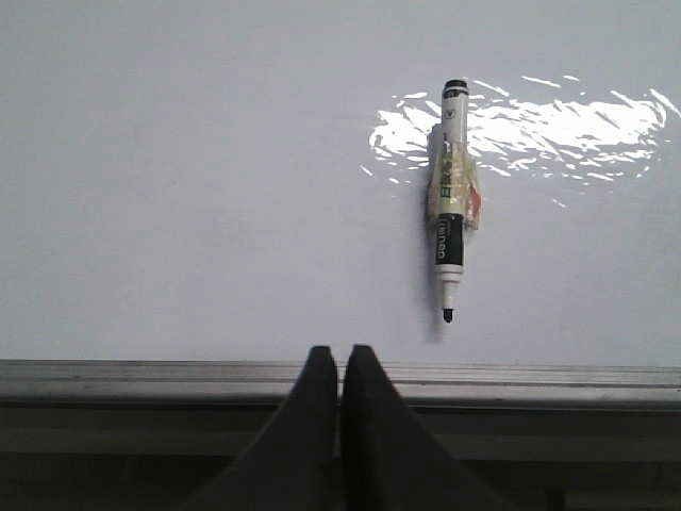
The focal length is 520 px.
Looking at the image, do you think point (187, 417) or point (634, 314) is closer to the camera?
point (187, 417)

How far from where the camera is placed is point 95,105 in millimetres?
326

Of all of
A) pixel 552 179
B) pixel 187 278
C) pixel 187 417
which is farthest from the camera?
pixel 552 179

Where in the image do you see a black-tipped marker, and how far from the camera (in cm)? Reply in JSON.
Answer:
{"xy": [451, 202], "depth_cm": 28.5}

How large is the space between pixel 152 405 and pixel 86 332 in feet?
0.181

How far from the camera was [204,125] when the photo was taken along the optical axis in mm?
324

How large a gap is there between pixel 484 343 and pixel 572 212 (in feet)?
0.318

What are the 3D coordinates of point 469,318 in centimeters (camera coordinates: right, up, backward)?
(7.2, -4.7, -29.2)

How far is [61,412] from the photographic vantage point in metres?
0.270

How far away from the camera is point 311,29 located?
34.5 cm

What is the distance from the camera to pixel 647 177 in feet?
1.057

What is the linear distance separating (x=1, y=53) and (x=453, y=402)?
1.134ft

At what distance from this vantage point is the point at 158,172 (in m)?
0.314

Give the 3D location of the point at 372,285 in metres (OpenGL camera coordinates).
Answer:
(0.018, -0.029, -0.297)

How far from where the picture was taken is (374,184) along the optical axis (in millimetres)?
315

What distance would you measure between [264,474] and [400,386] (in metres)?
0.219

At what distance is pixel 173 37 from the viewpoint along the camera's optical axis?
13.42 inches

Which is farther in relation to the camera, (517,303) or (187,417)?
(517,303)
